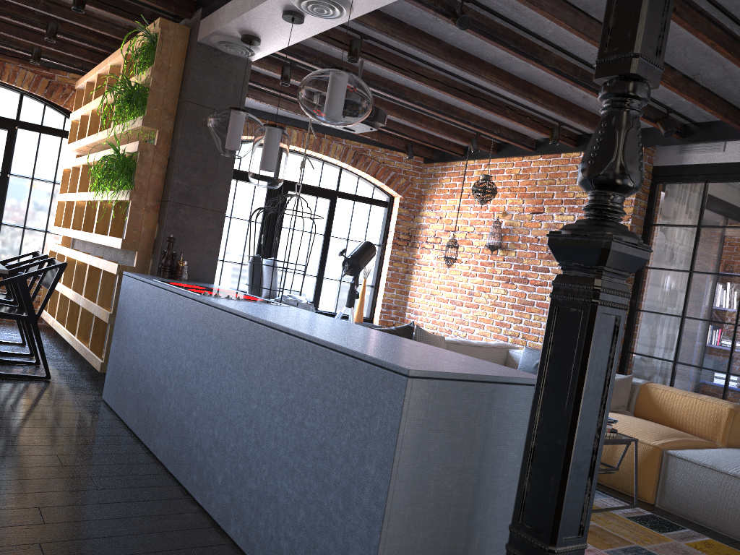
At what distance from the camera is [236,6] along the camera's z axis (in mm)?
3726

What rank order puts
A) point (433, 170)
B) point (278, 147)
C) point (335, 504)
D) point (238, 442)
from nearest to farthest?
point (335, 504), point (238, 442), point (278, 147), point (433, 170)

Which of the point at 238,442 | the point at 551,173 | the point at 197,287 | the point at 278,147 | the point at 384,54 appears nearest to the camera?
the point at 238,442

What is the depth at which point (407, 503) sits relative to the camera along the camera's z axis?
68.8 inches

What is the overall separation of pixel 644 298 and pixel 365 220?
40303 mm

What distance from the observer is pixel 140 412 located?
3.45 meters

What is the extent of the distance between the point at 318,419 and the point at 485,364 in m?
0.60

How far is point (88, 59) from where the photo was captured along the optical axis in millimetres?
5901

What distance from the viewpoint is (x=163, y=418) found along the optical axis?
10.4ft

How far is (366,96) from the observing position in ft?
9.65

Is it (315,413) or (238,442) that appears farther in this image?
(238,442)

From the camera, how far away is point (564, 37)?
394 cm

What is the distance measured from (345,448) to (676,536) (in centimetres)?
236

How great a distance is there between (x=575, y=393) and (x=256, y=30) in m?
3.10

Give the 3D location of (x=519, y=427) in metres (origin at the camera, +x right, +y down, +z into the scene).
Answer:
(0.46, 0.45, 1.98)

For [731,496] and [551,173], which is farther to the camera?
[551,173]

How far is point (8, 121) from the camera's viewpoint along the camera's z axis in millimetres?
6591

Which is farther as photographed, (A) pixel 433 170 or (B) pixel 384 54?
(A) pixel 433 170

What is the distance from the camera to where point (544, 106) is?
496cm

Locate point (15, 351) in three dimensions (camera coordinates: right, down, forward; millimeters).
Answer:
(-2855, 563, 5162)

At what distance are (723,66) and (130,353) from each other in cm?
399

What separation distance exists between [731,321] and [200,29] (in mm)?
4410

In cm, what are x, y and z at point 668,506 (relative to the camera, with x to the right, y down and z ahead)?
(177, 133, 380)
